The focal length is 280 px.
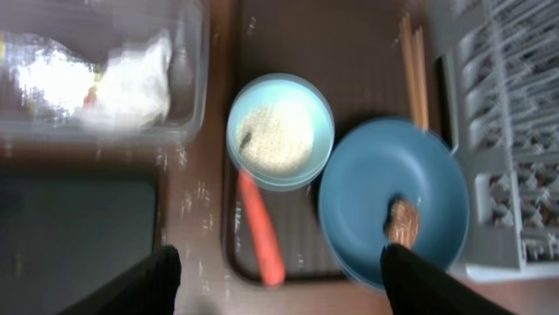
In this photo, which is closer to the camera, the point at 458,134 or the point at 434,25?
the point at 458,134

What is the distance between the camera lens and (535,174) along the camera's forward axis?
44.2 centimetres

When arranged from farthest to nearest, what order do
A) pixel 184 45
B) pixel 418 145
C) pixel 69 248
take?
pixel 418 145 > pixel 184 45 > pixel 69 248

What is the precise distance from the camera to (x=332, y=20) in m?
0.402

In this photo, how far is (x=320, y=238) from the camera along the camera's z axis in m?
0.352

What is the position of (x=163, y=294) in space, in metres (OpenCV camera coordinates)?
(-0.036, 0.041, 0.086)

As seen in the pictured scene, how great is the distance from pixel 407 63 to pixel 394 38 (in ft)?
0.142

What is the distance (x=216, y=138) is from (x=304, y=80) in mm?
140

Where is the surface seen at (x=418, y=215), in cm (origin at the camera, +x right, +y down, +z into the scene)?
(17.8, 7.5, 36.7)

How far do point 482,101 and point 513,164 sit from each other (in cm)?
8.7

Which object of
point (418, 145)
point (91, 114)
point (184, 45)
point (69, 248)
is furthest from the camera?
point (418, 145)

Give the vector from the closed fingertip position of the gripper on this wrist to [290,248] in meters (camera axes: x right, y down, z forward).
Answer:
(0.011, 0.075, 0.246)

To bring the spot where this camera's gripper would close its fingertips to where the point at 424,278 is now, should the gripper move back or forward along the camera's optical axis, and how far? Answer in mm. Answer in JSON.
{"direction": "back", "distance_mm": 25}

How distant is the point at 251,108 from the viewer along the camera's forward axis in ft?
1.082

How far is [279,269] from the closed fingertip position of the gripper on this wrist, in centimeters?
23.3

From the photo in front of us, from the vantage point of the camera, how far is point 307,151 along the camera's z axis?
1.134ft

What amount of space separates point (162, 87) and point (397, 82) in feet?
1.044

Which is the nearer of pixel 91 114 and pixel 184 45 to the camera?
pixel 91 114

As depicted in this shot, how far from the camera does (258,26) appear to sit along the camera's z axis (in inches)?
14.73

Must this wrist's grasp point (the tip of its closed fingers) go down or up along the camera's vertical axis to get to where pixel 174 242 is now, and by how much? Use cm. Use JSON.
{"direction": "down", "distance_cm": 6.0}

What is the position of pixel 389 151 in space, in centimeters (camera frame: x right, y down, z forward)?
(14.5, -0.9, 38.0)

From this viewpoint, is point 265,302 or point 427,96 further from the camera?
point 427,96

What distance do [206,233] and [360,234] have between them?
0.628ft

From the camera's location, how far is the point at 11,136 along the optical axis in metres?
0.292

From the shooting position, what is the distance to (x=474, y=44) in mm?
371

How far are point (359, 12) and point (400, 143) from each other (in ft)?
0.666

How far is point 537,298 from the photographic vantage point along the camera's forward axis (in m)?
0.416
